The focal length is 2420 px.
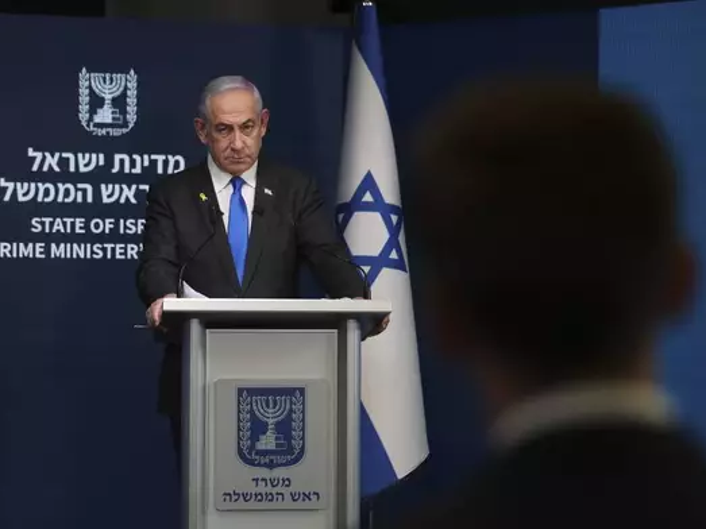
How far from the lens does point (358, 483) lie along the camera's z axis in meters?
6.03

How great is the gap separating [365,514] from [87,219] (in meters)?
1.72

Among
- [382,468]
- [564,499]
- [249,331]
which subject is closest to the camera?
[564,499]

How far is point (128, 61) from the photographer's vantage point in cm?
1028

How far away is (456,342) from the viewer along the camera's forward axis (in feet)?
4.39

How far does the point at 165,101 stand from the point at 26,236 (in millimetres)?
834

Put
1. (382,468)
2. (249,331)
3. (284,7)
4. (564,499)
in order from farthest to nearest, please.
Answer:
(284,7), (382,468), (249,331), (564,499)

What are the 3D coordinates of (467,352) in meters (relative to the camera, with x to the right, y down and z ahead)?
(0.06, 0.05, 1.32)

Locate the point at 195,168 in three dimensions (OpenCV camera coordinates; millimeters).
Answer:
(-515, -315, 7882)

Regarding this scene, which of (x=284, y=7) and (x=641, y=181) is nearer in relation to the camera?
(x=641, y=181)

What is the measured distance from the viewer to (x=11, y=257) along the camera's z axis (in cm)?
1006

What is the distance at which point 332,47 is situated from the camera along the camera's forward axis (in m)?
10.5

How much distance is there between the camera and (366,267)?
9.56 metres

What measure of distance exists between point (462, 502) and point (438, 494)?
3.7 inches

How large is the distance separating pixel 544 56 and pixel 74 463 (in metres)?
2.62

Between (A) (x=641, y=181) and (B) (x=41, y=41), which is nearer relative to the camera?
(A) (x=641, y=181)

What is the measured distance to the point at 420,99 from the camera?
1058cm

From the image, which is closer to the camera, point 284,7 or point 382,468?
point 382,468

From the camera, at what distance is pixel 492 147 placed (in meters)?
1.32

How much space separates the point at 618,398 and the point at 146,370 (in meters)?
8.96

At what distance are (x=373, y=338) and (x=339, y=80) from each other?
1502mm

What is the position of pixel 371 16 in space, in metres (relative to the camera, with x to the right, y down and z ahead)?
(0.08, -1.02, 10.00)

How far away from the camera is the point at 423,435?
32.1 feet
